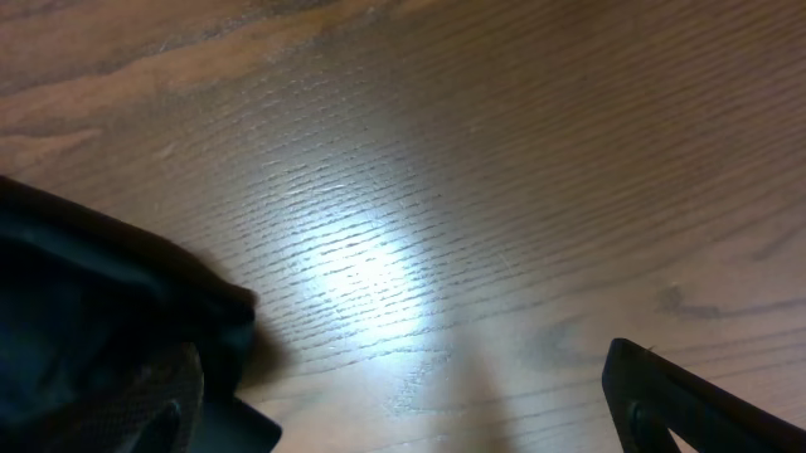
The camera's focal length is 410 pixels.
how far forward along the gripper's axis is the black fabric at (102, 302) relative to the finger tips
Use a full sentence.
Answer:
The gripper's remaining advance to be level with the black fabric at (102, 302) is 9.7 cm.
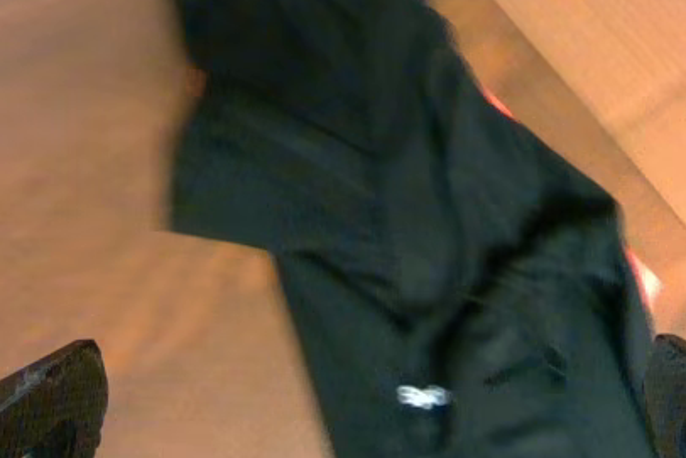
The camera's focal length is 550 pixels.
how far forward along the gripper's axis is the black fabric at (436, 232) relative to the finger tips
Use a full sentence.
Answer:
The gripper's remaining advance to be level with the black fabric at (436, 232) is 21.8 cm.
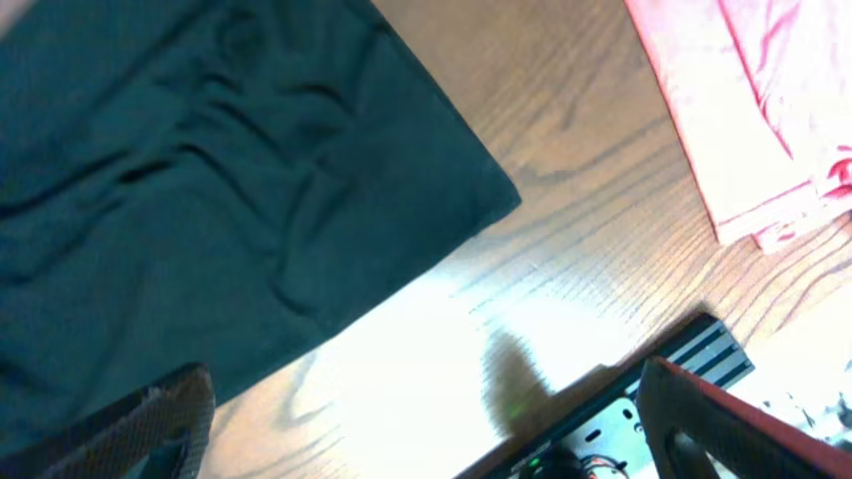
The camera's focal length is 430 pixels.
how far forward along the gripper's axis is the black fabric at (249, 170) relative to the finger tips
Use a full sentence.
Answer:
The gripper's remaining advance to be level with the black fabric at (249, 170) is 27.8 cm.
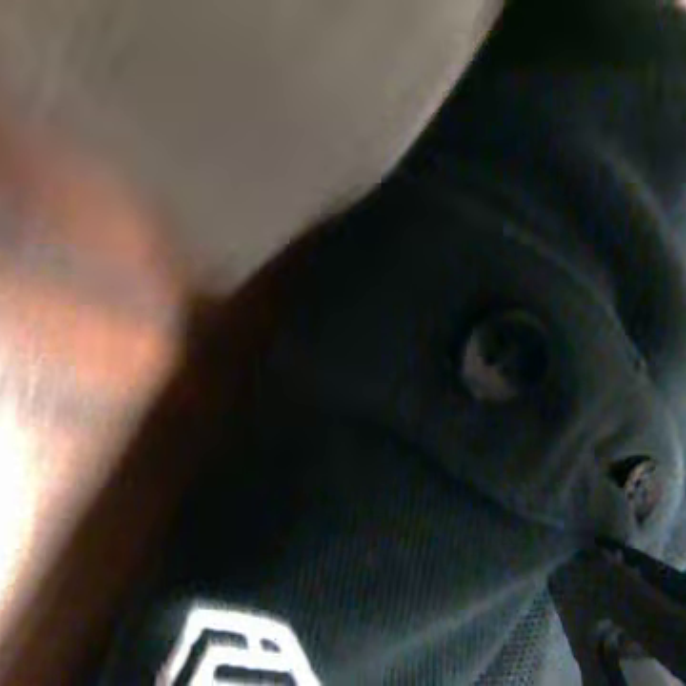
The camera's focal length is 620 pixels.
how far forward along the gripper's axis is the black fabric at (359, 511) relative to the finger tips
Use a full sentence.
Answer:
The gripper's remaining advance to be level with the black fabric at (359, 511) is 1.2 cm.
